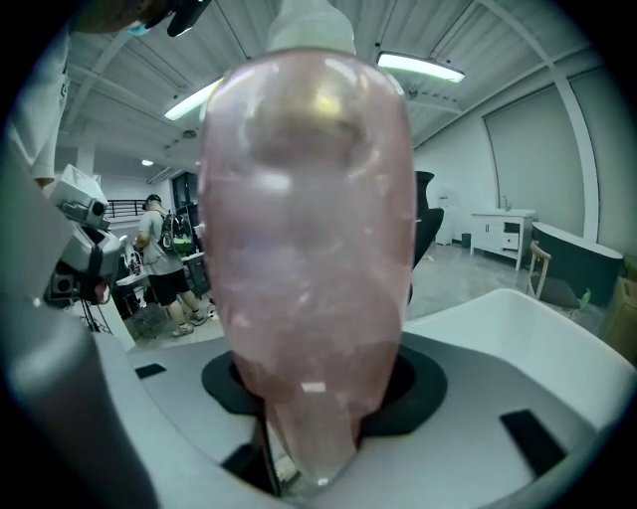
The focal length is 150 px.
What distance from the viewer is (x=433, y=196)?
3.261 meters

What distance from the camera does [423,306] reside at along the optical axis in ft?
4.147

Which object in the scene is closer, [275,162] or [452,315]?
[275,162]

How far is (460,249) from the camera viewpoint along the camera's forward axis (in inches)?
95.57

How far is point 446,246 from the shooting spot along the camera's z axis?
2781 millimetres

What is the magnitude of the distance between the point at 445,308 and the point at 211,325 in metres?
2.502

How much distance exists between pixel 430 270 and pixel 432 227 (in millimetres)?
1838

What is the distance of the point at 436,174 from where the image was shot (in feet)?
9.701

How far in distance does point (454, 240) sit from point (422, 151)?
2537 millimetres

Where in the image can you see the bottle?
(309, 230)

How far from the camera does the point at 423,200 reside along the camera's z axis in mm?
447

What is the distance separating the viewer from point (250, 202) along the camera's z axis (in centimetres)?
3.7

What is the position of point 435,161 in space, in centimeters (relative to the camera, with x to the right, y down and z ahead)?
(286.7, -227.4, 286.2)

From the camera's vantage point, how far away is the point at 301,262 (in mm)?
38

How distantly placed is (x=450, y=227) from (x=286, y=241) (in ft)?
13.398

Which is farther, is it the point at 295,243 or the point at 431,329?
the point at 431,329

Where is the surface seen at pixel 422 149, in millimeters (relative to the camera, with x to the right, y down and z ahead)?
(2805, -2834, 3177)
